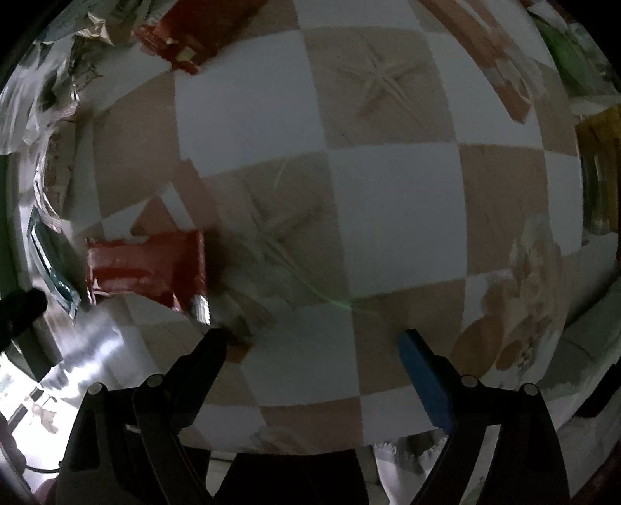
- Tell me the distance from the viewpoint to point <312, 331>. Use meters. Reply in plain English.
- The distance between the lens and point <312, 331> is 0.113 m.
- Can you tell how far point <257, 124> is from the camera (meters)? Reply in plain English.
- The camera sees point <257, 124> at a depth of 0.087 m.
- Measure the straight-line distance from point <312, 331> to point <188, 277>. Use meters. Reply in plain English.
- The direct distance between point <312, 331> and point <188, 277> works out to 0.064 m.
